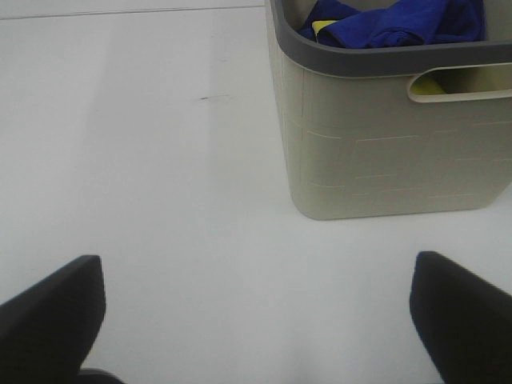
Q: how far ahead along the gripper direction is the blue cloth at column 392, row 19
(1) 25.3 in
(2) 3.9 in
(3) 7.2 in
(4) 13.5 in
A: 4
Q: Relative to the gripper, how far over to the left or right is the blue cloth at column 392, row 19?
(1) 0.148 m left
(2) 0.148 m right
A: 2
